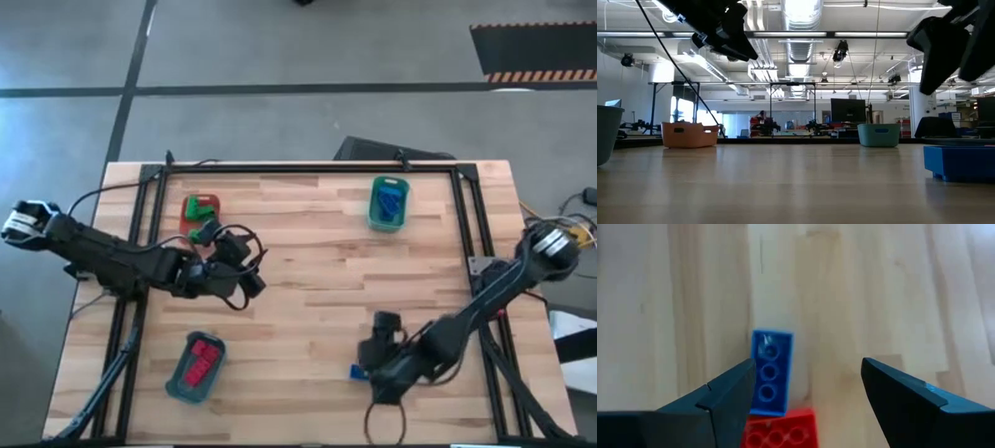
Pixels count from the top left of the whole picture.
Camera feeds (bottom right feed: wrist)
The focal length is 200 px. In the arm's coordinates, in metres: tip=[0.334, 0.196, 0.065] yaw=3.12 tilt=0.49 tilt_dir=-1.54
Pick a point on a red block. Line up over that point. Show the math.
Red block: at (782, 429)
Going straight down, the gripper lands at: (809, 366)
Gap right in the image ≈ -0.021 m
Gap up in the image ≈ -0.045 m
Image right, in the arm's axes = (cos(yaw), sin(yaw)) = (cos(3.12), sin(3.12)) = (-1.000, 0.022)
Image up, in the arm's axes = (-sin(yaw), cos(yaw)) = (-0.022, -1.000)
Move = gap right · image right + gap up · image up = -0.021 · (-1.000, 0.022) + (-0.045) · (-0.022, -1.000) = (0.022, 0.045) m
New position = tip + move = (0.334, 0.196) + (0.022, 0.045) = (0.356, 0.241) m
Distance to move = √(0.022² + 0.045²) = 0.050 m
Lined up already (within 0.02 m)? 0.050 ≥ 0.02, so no
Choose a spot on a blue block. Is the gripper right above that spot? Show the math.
Blue block: at (770, 380)
Going straight down, the gripper lands at: (809, 366)
Gap right in the image ≈ -0.030 m
Gap up in the image ≈ -0.010 m
Image right, in the arm's axes = (cos(yaw), sin(yaw)) = (cos(3.12), sin(3.12)) = (-1.000, 0.022)
Image up, in the arm's axes = (-sin(yaw), cos(yaw)) = (-0.022, -1.000)
Move = gap right · image right + gap up · image up = -0.030 · (-1.000, 0.022) + (-0.010) · (-0.022, -1.000) = (0.030, 0.009) m
New position = tip + move = (0.334, 0.196) + (0.030, 0.009) = (0.364, 0.205) m
Distance to move = √(0.030² + 0.009²) = 0.031 m
Lined up (within 0.02 m)? 0.031 ≥ 0.02, so no
